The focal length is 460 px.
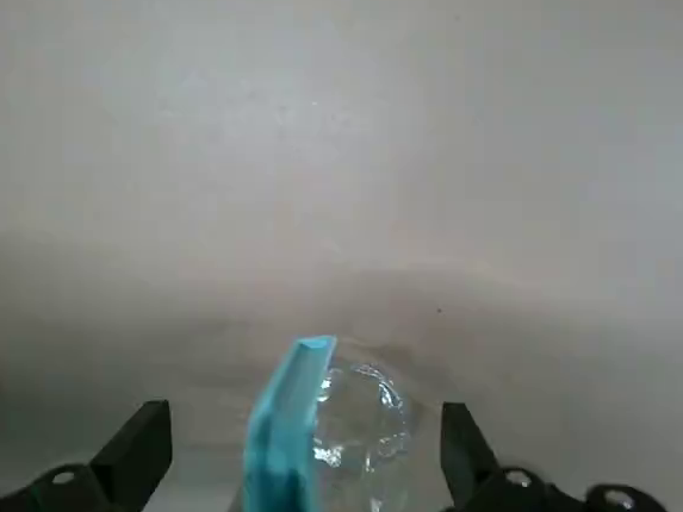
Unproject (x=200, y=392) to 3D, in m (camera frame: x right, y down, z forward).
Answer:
(-0.090, 0.087, 0.291)

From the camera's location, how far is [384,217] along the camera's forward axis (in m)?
0.274

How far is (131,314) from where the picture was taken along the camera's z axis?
293 millimetres

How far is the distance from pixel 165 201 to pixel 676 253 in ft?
0.986

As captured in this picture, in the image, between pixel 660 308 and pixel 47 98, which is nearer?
pixel 660 308

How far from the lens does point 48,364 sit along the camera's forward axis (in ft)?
0.985

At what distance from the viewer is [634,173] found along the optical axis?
26.0 cm

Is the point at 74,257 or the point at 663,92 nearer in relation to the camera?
the point at 663,92

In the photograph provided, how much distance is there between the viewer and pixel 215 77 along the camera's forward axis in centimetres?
27.9

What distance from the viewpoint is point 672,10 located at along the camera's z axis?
9.99 inches

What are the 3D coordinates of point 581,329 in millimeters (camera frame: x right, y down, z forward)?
(138, 43, 268)

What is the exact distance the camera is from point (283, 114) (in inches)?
10.88

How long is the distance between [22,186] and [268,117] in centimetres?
16.9

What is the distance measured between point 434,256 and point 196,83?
0.582ft

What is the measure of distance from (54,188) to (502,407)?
0.311m

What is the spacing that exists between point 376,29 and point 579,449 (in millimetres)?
274

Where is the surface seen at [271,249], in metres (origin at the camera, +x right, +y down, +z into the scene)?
(-0.043, -0.004, 0.282)

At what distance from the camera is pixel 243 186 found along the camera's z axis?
281 mm

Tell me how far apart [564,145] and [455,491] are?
0.211m

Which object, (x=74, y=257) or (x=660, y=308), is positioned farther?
(x=74, y=257)

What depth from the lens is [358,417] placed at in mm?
283
